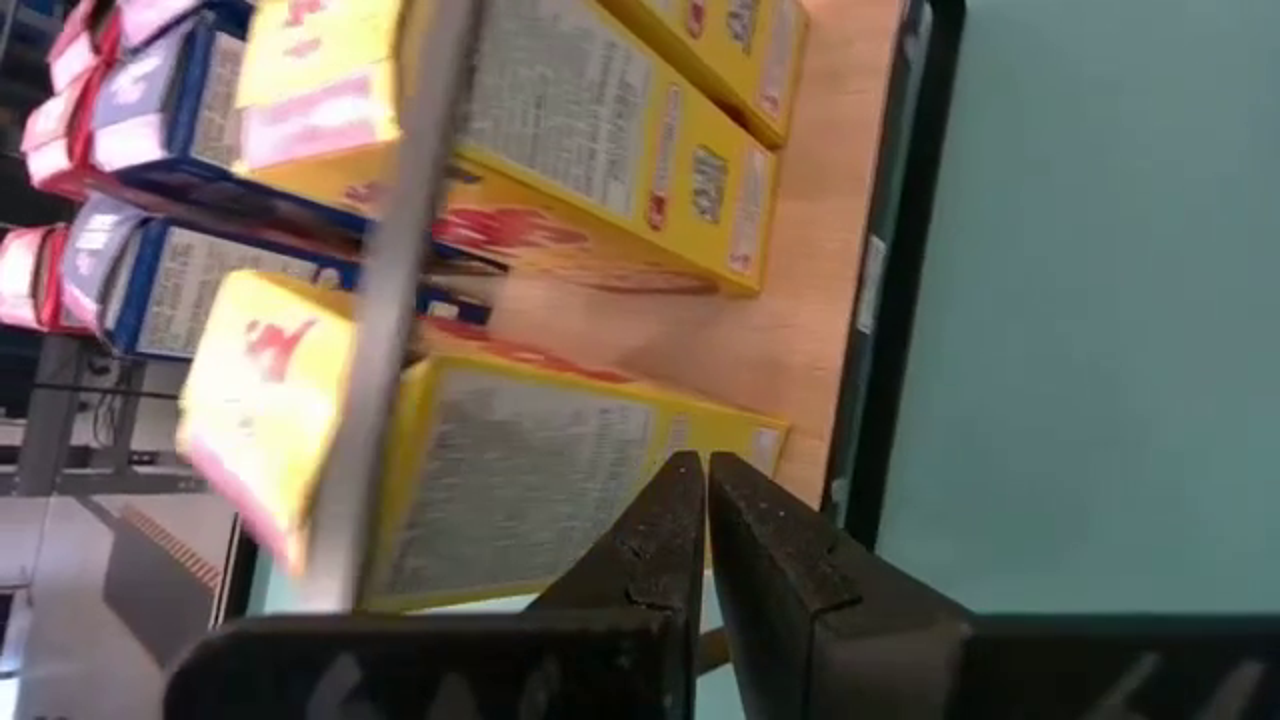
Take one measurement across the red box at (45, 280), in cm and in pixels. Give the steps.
Actual size ≈ 3.9 cm
Endpoints: (45, 227), (45, 331)
Size in pixels = 331 - 227 = 104 px
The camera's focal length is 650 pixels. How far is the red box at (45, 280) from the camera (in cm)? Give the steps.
Depth = focal length × actual size / size in pixels = 650 × 3.9 / 104 = 24.4 cm
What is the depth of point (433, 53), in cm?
7.4
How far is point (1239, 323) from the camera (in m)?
0.162
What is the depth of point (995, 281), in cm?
19.7
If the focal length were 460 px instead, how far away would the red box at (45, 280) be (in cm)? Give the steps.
Depth = focal length × actual size / size in pixels = 460 × 3.9 / 104 = 17.2 cm
